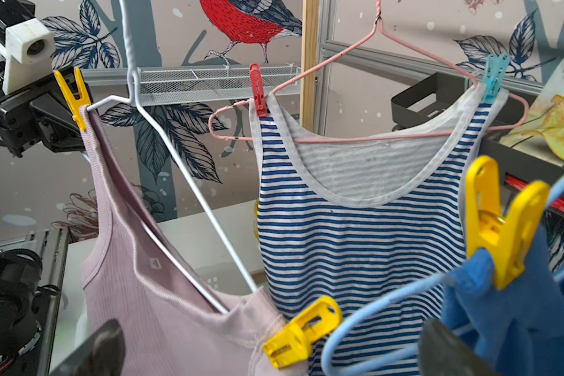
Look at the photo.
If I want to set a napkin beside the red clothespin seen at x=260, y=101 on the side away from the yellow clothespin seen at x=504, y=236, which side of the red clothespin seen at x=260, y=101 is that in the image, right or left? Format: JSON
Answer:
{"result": "left"}
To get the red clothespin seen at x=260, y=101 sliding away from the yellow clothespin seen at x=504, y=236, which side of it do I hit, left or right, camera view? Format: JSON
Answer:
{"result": "right"}
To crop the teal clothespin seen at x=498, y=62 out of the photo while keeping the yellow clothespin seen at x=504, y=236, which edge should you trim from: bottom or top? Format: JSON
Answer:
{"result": "top"}
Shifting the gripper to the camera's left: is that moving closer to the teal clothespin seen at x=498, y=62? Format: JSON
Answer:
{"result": "no"}
